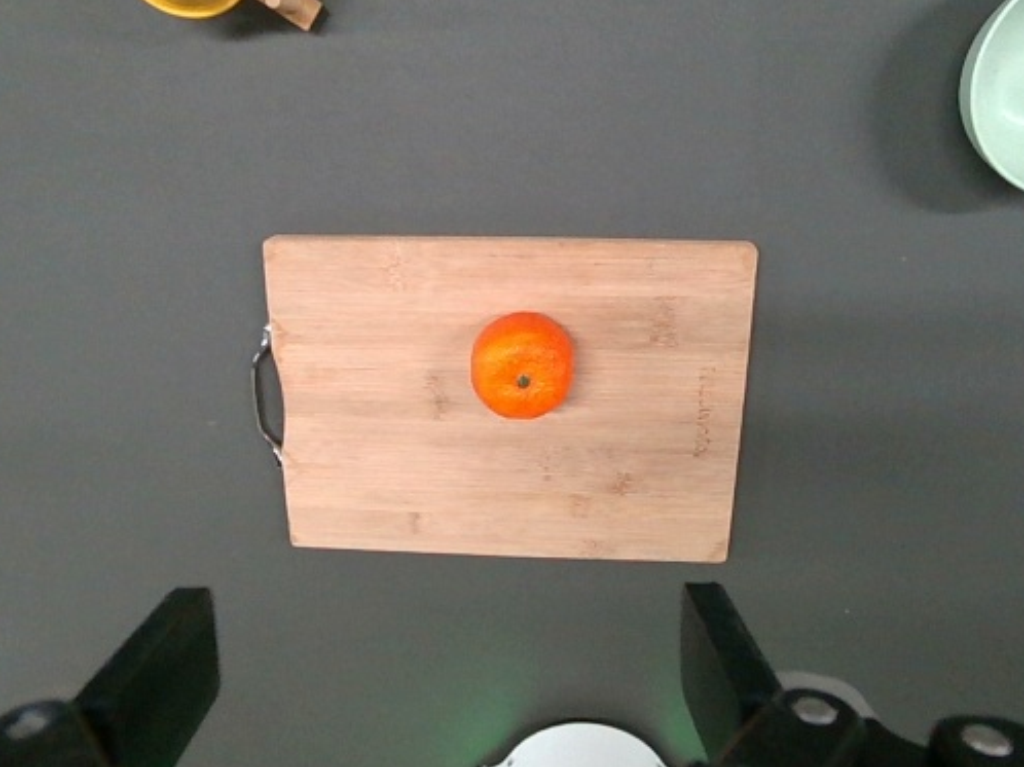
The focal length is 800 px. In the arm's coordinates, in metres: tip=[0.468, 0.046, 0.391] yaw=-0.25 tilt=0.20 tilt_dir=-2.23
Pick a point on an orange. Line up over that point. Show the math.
Orange: pixel (521, 348)
Where the gripper would land: (531, 273)
Offset right in the image ≈ -0.004 m
Offset up in the image ≈ -0.037 m
Image right, in the arm's axes = (cos(yaw), sin(yaw)) = (cos(-0.25), sin(-0.25)) = (0.969, -0.247)
Image up, in the arm's axes = (-sin(yaw), cos(yaw)) = (0.247, 0.969)
Move = offset right · image right + offset up · image up = -0.004 · (0.969, -0.247) + (-0.037) · (0.247, 0.969) = (-0.013, -0.035) m
New position = tip + move = (0.468, 0.046) + (-0.013, -0.035) = (0.455, 0.011) m
Distance to move = √((-0.013)² + (-0.035)²) = 0.037 m
Lined up already (within 0.02 m)? 0.037 ≥ 0.02, so no
